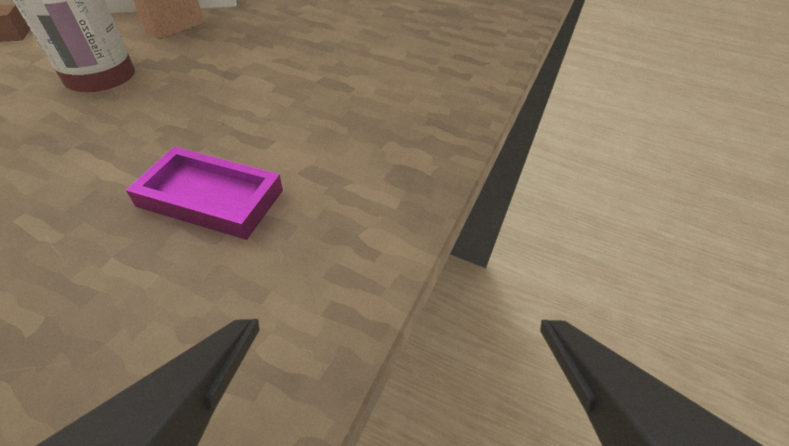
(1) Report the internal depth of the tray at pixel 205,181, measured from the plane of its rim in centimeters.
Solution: 0.8
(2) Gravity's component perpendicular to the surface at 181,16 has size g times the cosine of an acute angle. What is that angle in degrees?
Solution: 90
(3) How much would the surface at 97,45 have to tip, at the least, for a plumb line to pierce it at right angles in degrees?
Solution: 90
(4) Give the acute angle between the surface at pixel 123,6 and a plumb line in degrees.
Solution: 0
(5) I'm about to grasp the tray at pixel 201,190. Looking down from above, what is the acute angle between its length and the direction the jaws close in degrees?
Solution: 17
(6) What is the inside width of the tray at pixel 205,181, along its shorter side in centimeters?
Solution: 3.2
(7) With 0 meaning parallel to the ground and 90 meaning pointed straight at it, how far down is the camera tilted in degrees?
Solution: 48
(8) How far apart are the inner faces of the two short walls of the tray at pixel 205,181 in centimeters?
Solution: 6.3
